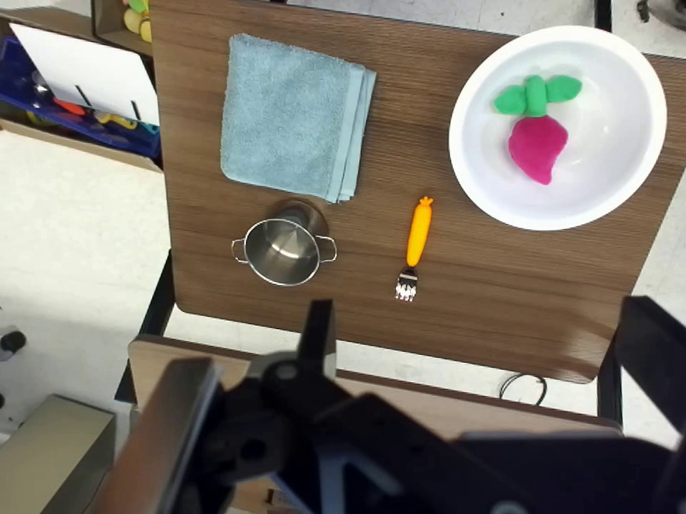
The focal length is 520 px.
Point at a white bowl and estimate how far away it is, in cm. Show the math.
Position in the image: (612, 118)
Endpoints: (449, 128), (665, 128)
Apparent size = 665 - 449 = 216 px
Actual size ≈ 20.9 cm
Depth = focal length * actual size / apparent size = 520 * 20.9 / 216 = 50.3 cm
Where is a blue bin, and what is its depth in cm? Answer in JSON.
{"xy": [12, 84], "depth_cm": 116.2}
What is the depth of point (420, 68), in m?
0.57
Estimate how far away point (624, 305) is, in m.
0.16
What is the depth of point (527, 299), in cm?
70.9
